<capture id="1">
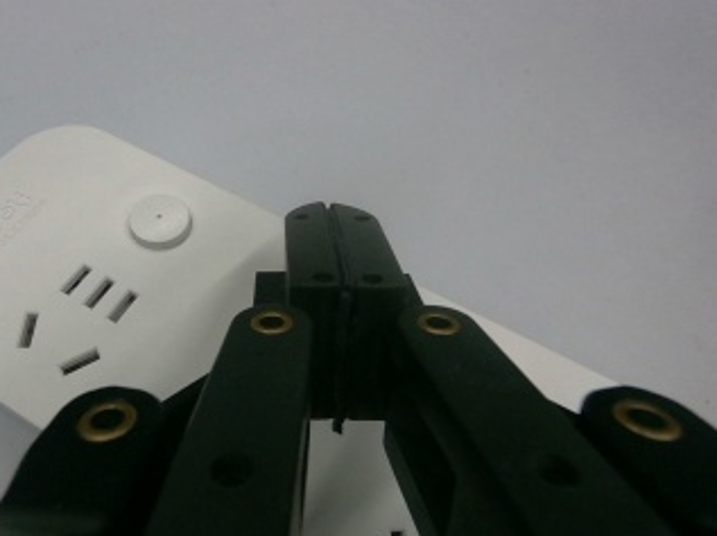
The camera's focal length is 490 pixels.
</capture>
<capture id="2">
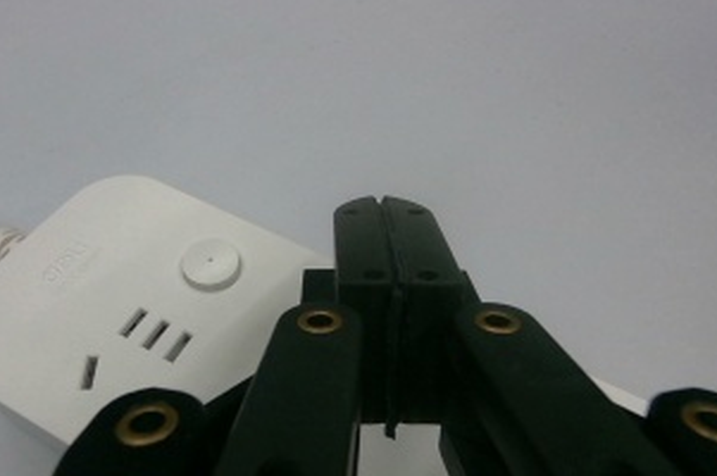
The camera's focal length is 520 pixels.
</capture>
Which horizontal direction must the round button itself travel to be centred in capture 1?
right
